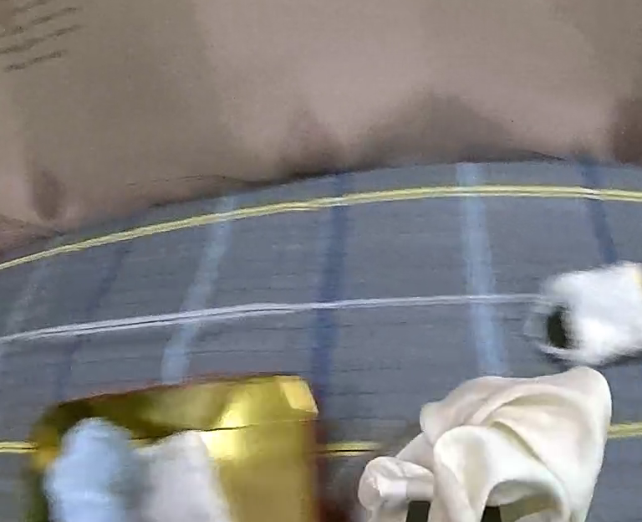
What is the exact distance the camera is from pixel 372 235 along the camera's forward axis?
397 mm

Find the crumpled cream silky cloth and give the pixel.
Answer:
(502, 446)

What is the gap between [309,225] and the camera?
16.51 inches

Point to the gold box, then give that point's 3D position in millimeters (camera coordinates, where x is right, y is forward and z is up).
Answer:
[277,421], at (-27, 281, -89)

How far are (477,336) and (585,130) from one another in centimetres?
22.9

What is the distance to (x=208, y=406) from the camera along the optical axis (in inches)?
10.83

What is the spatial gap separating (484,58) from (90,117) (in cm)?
33.7

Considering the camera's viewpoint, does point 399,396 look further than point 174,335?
No

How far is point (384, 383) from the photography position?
296 mm

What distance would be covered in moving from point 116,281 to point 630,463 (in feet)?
1.35

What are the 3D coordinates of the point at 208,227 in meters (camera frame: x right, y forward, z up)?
(-0.100, 0.447, 0.032)

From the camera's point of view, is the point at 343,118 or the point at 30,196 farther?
the point at 30,196

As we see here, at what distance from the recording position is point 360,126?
41.4 centimetres

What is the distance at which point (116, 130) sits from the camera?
1.432 feet

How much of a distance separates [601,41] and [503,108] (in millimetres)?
100

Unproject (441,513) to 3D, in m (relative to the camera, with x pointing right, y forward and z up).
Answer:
(0.024, 0.095, -0.052)

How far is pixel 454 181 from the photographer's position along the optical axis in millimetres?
415

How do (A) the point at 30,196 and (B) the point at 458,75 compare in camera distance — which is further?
(A) the point at 30,196

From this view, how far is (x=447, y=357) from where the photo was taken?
11.87 inches
